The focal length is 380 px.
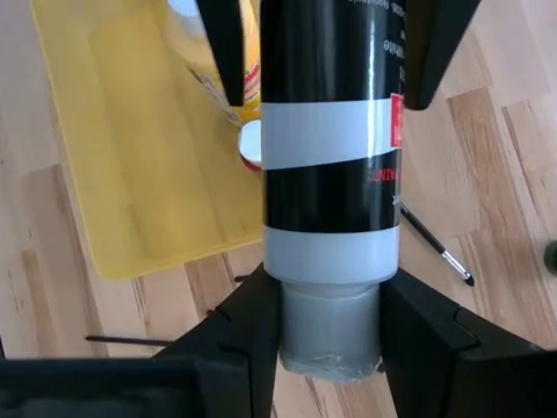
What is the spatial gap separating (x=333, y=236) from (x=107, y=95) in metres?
0.348

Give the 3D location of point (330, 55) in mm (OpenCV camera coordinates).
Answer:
(11, -31, 76)

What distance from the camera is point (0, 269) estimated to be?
363 mm

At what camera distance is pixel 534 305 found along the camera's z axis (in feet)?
1.031

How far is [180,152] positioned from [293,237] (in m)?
0.290

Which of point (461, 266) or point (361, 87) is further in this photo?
point (461, 266)

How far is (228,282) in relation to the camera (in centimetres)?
34.1

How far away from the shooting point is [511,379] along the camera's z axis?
44 mm

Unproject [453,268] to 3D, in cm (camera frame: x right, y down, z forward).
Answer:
(15.4, 5.3, 32.3)

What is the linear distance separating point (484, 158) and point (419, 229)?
0.283 feet

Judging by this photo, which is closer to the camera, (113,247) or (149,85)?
(113,247)

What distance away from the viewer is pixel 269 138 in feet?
0.278

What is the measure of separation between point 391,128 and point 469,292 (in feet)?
0.959

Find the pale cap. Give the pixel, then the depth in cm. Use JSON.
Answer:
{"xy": [330, 338], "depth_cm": 8.5}

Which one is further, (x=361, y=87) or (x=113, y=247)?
(x=113, y=247)

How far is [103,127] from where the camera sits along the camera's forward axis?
358 mm

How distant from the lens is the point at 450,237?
324 millimetres

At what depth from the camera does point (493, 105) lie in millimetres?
327
